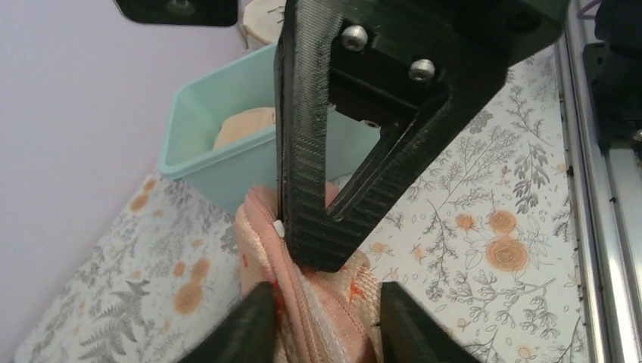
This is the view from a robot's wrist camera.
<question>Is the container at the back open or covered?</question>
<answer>Open</answer>
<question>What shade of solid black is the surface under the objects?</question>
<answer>Not black; it's pale with a plant print</answer>
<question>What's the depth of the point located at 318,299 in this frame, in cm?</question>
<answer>9.1 cm</answer>
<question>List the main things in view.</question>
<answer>Black gripper, pink cloth, teal bin, patterned covering, metal rail</answer>
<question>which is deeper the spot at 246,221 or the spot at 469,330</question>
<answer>The spot at 469,330</answer>
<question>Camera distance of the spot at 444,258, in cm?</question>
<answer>36.7 cm</answer>
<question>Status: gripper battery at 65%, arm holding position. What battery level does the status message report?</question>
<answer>The gripper battery is at 65%.</answer>
